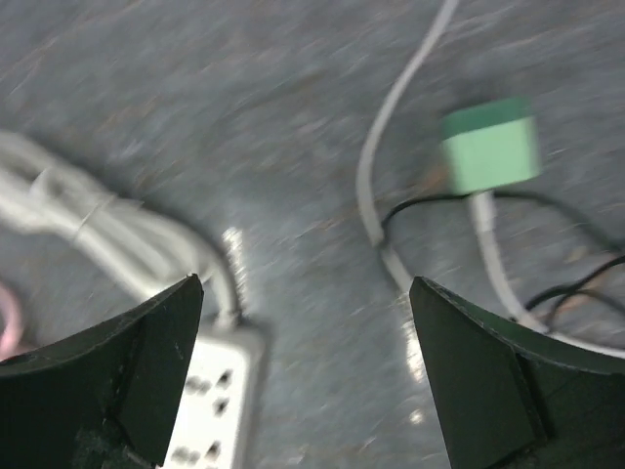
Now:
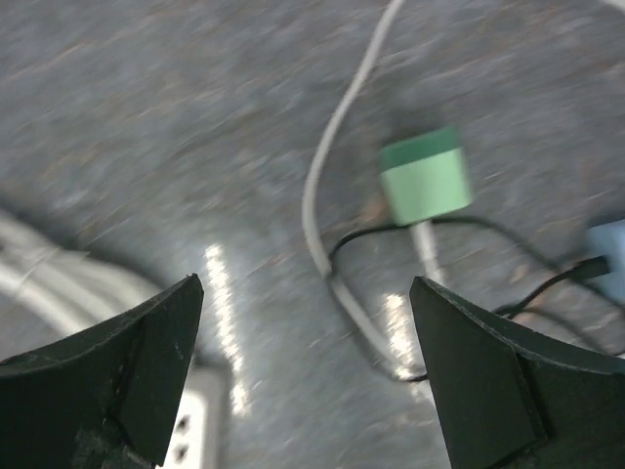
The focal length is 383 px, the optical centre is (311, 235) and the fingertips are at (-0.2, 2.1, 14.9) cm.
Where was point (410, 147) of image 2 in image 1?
[474, 115]
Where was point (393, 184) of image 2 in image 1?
[453, 153]
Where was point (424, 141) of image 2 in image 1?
[489, 110]
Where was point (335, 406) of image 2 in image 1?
[374, 376]
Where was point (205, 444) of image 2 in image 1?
[244, 400]
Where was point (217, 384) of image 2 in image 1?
[258, 344]
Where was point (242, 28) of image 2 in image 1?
out of view
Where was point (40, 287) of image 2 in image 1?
[97, 233]
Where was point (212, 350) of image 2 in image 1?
[255, 310]
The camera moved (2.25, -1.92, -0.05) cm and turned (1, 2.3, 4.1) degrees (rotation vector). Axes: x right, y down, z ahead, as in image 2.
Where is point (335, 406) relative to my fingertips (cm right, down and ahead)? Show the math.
In image 1: (374, 376)
Lens distortion: small
Corrected for the turn = (374, 376) rotated by (-1, -2.3, -4.1) degrees = (369, 378)
Shift in x = 369 − 335 = 34 px
Pixels from centre = 369 − 311 = 58 px
Depth = (focal length × move right − pixels from centre × move ahead) ÷ shift = (383 × 2.25 − 58 × (-0.05)) ÷ 34 = (861.75 − (-2.9)) ÷ 34 = 864.65 ÷ 34 = 25.4 cm
Right of the camera ≈ 1.6 cm
Down from the camera ≈ 11.5 cm
Offset = (right, down, depth) − fingertips = (1.6, 11.5, 25.4) − (-0.2, 2.1, 14.9) = (1.8, 9.4, 10.5) cm
Would closing now pinch that exact spot? no
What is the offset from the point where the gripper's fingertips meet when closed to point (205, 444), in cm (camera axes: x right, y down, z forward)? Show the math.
In image 1: (244, 400)
Lens distortion: small
Corrected for the turn = (244, 400) rotated by (-1, -2.3, -4.1) degrees = (240, 414)
Shift in x = 240 − 205 = 35 px
Pixels from centre = 240 − 311 = -71 px
Depth = (focal length × move right − pixels from centre × move ahead) ÷ shift = (383 × 2.25 − (-71) × (-0.05)) ÷ 35 = (861.75 − 3.55) ÷ 35 = 858.2 ÷ 35 = 24.5 cm
Right of the camera = (x − centre x) × depth ÷ focal length = (205 − 311) × 24.5 ÷ 383 = -6.8 cm
Down from the camera = (y − centre y) × depth ÷ focal length = (444 − 235) × 24.5 ÷ 383 = 13.4 cm
Offset = (right, down, depth) − fingertips = (-6.8, 13.4, 24.5) − (-0.2, 2.1, 14.9) = (-6.6, 11.3, 9.6) cm
Would closing now pinch that exact spot? no
